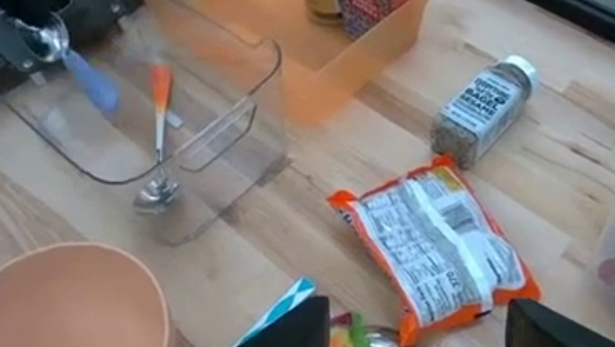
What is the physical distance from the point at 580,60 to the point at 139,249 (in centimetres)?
45.5

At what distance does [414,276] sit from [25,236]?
13.31 inches

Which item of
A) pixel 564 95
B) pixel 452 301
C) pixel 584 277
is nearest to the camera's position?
pixel 452 301

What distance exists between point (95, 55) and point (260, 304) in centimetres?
35.1

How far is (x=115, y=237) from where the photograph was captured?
0.477 m

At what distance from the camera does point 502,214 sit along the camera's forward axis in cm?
43.8

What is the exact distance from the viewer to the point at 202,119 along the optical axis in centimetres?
54.3

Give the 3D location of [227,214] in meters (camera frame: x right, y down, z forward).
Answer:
(-0.067, 0.036, 0.476)

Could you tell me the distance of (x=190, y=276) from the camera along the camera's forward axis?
0.445 meters

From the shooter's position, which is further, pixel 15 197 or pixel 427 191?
pixel 15 197

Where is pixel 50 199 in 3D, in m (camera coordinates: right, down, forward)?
(-0.227, 0.025, 0.511)

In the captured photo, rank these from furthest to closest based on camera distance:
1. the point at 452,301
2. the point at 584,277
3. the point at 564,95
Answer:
the point at 564,95
the point at 584,277
the point at 452,301

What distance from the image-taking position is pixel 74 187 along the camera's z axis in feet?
1.692

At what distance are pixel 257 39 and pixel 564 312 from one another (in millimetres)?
409

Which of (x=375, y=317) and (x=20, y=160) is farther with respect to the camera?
(x=20, y=160)

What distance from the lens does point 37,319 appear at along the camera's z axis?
1.304 feet

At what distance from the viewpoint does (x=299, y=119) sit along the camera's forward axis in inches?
20.39

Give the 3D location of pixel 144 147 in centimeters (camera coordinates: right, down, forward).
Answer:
(-15.1, -2.3, 53.2)

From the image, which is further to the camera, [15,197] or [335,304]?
[15,197]

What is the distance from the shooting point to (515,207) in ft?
1.444

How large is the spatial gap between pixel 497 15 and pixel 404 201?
277 millimetres

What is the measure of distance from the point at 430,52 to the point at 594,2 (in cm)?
18.4

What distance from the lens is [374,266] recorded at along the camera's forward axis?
16.79 inches
